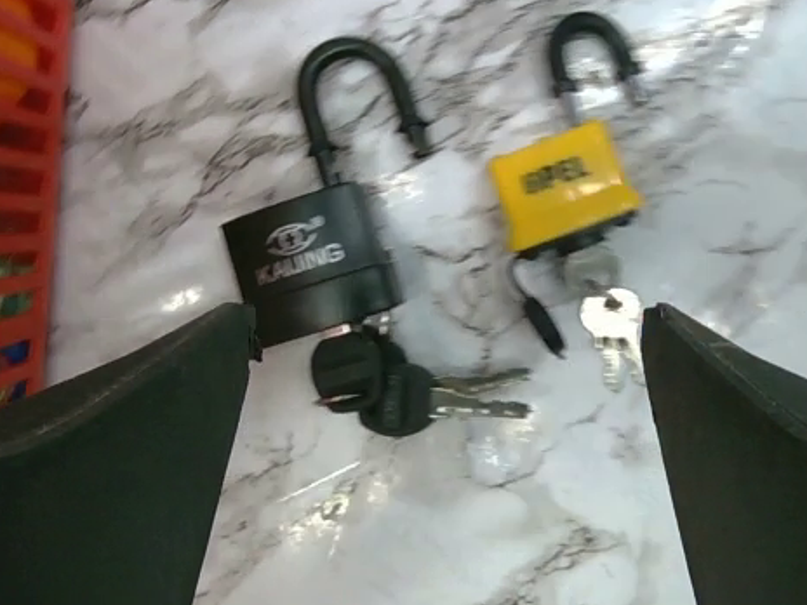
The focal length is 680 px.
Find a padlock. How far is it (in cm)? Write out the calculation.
Position in the image: (566, 192)
Edge pixels: (563, 20), (566, 254)
Size in the image = √((566 - 563)² + (254 - 20)²) = 234 px
True size ≈ 8.4 cm
Depth = focal length · true size / size in the image = 680 · 8.4 / 234 = 24.4 cm
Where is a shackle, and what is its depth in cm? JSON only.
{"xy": [341, 49], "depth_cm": 24.9}
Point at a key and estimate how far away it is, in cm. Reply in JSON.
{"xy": [613, 313], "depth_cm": 25.9}
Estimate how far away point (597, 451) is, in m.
0.26
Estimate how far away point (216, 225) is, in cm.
26.3
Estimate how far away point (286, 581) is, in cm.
27.0
